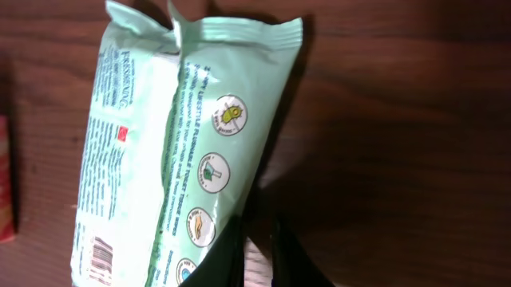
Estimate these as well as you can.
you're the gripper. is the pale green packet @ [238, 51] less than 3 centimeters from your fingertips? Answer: nope
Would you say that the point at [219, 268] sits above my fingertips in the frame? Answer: nope
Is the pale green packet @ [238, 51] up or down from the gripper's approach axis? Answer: up
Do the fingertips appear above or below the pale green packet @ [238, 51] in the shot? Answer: below
